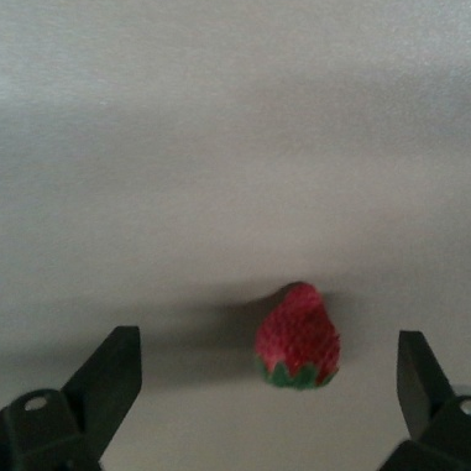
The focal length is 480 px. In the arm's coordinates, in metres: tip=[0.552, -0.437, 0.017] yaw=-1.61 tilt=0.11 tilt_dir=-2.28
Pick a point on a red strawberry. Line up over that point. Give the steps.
Red strawberry: pixel (297, 344)
Spot straight below the gripper: (269, 360)
Gap right in the image ≈ 0.010 m
Gap up in the image ≈ 0.007 m
Image right, in the arm's axes = (cos(yaw), sin(yaw)) = (cos(-1.61), sin(-1.61)) = (-0.039, -0.999)
Image up, in the arm's axes = (-sin(yaw), cos(yaw)) = (0.999, -0.039)
Move = gap right * image right + gap up * image up = 0.010 * (-0.039, -0.999) + 0.007 * (0.999, -0.039) = (0.007, -0.010) m
New position = tip + move = (0.552, -0.437) + (0.007, -0.010) = (0.559, -0.447) m
Distance to move = sqrt(0.007^2 + (-0.010)^2) = 0.012 m
Already lined up (within 0.02 m)? 0.012 < 0.02, so yes
